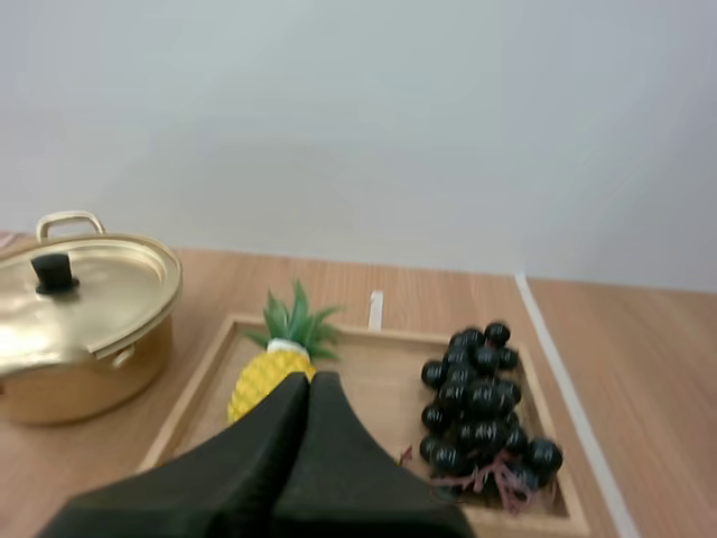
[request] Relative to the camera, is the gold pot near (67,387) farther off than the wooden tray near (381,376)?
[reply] No.
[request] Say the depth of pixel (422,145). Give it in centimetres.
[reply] Approximately 44.2 centimetres.
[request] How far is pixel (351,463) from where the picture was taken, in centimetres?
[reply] Approximately 6.6 centimetres.
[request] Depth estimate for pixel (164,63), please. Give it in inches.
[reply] Approximately 16.5 inches.
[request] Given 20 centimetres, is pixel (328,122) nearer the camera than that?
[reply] No.
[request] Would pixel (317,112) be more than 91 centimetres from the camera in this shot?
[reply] No.
